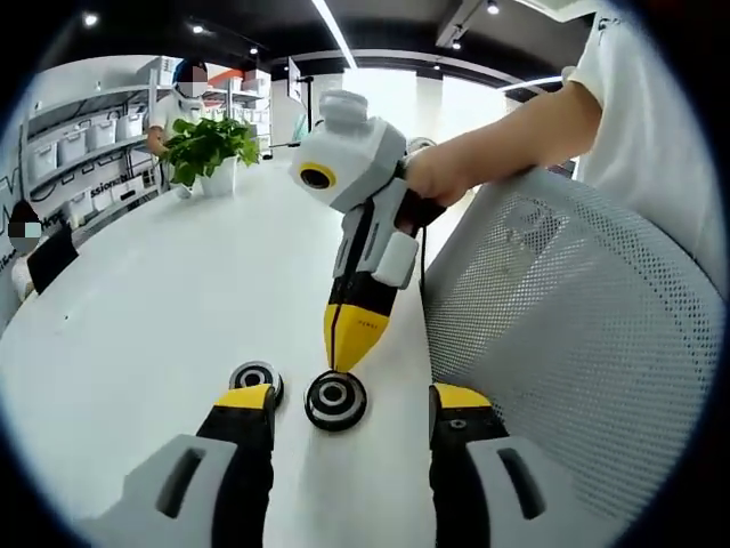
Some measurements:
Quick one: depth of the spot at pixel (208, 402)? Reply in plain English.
From where the picture was taken, the spot at pixel (208, 402) is about 0.152 m away.

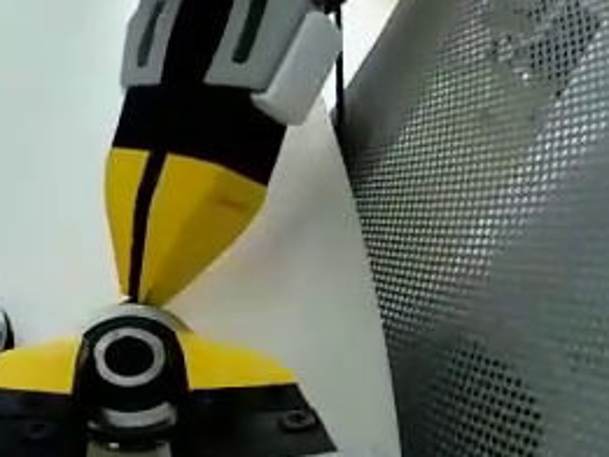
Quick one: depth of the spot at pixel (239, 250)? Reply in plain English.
From where the picture was taken, the spot at pixel (239, 250) is about 0.192 m away.

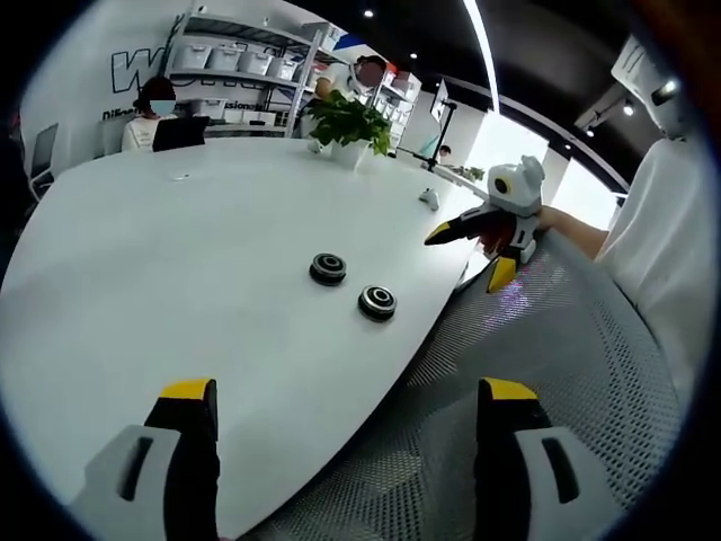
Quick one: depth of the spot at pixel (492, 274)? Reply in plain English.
From where the picture was taken, the spot at pixel (492, 274) is about 0.247 m away.

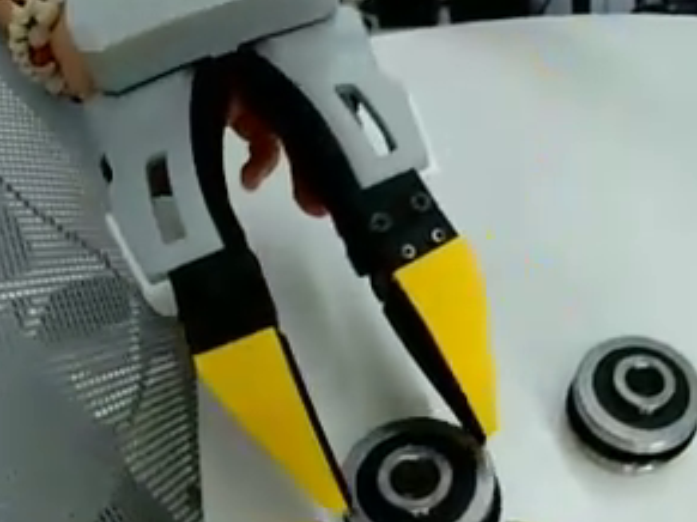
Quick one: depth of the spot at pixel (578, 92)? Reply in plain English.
From where the picture was taken, the spot at pixel (578, 92) is about 0.351 m away.

